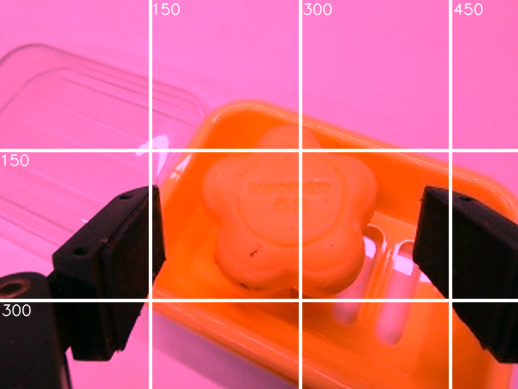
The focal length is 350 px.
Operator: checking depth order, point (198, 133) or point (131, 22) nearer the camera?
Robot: point (198, 133)
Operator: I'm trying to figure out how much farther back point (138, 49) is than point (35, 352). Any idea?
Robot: 173 millimetres
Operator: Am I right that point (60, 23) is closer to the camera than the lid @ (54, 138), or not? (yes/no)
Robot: no
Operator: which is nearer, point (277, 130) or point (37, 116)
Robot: point (277, 130)
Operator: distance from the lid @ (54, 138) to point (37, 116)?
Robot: 22 millimetres
